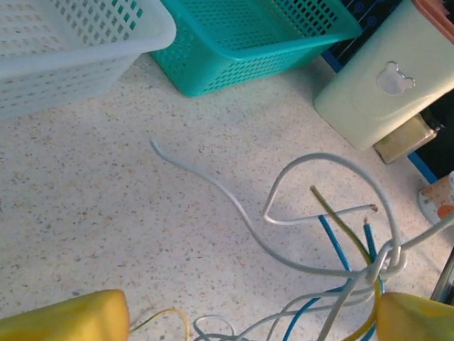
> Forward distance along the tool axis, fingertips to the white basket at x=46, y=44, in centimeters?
31.2
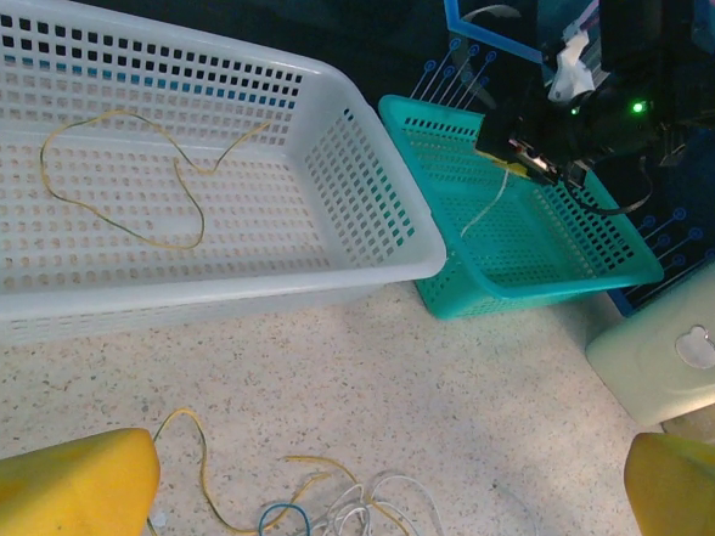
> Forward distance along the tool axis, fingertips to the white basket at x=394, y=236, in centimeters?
33.1
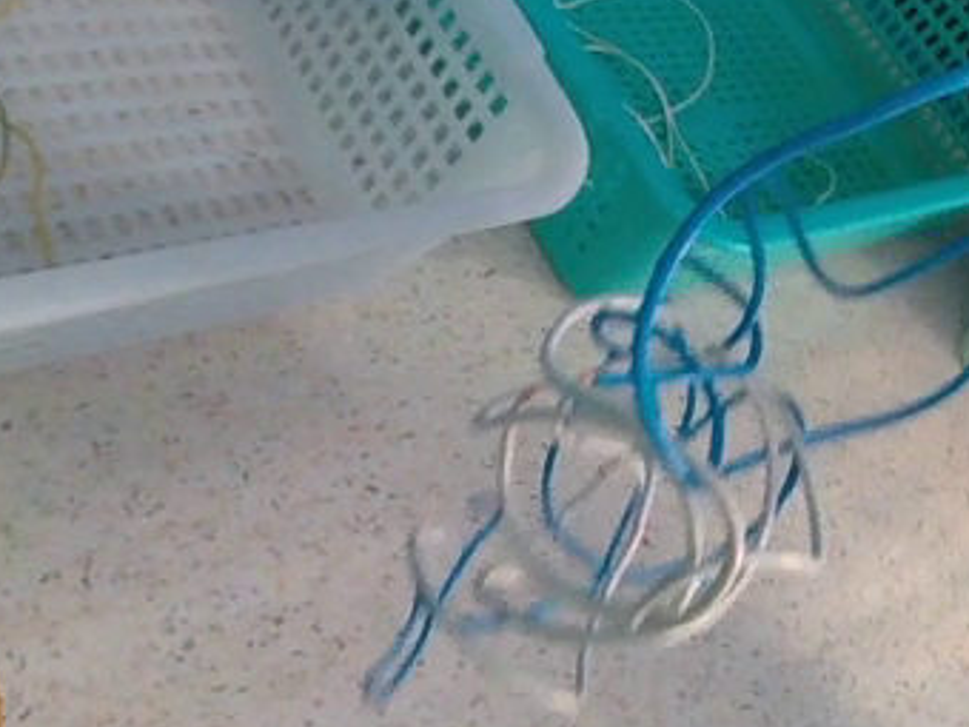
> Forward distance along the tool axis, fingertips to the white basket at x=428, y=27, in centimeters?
34.5
